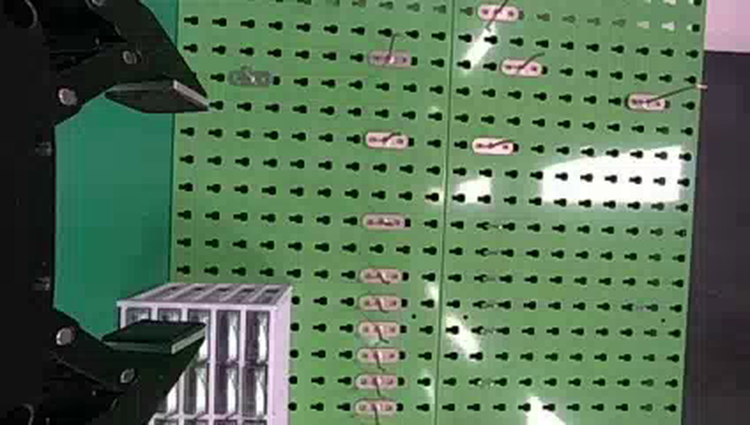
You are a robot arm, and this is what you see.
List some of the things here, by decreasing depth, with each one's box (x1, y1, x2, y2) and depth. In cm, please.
green metal pegboard: [172, 0, 704, 425]; 70.9 cm
white plastic drawer organizer: [119, 283, 292, 425]; 54.1 cm

